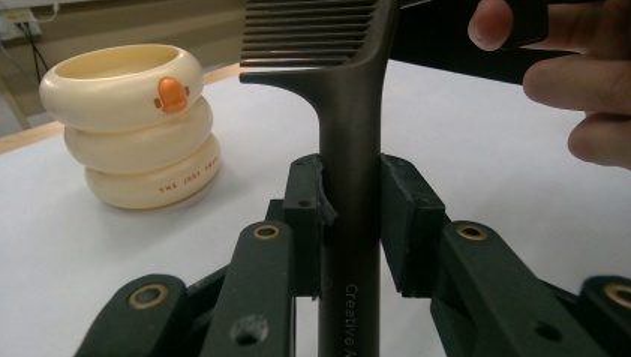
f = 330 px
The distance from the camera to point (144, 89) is 196 mm.
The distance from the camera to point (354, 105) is 86 mm.
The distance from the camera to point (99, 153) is 212 mm.
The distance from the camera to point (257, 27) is 95 mm.
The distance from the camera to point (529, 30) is 132 mm.
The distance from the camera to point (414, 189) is 78 mm.
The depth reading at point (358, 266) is 89 mm.
